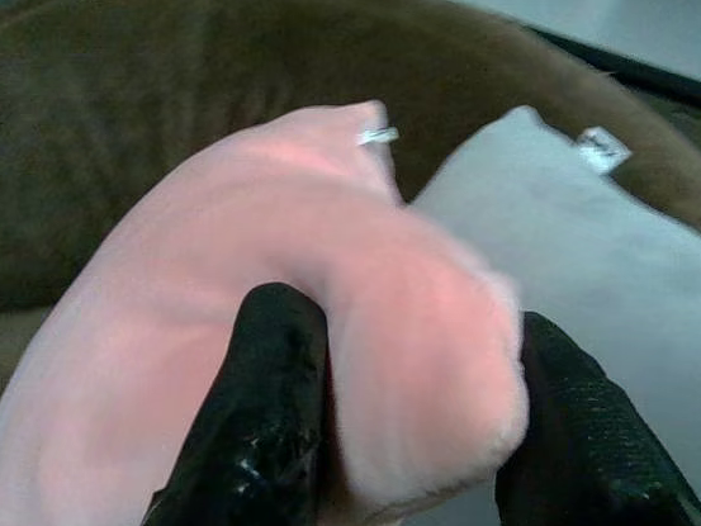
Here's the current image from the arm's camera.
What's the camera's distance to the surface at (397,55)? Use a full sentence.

In camera coordinates, the surface at (397,55) has a depth of 46.5 cm.

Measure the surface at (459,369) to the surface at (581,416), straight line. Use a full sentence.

The surface at (459,369) and the surface at (581,416) are 1.6 cm apart.

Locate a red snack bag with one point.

I can't see the red snack bag here.

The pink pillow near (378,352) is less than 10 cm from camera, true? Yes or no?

yes

